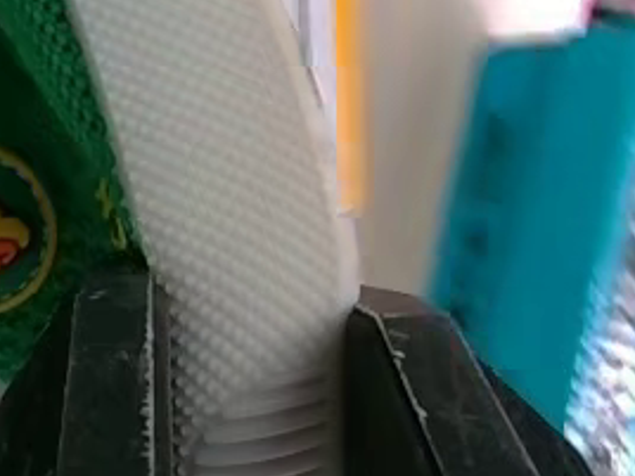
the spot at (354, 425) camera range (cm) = 8.4
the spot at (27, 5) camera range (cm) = 9.4
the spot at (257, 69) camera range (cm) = 8.8
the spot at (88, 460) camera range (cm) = 6.4
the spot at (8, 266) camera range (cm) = 11.5
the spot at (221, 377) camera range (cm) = 8.9
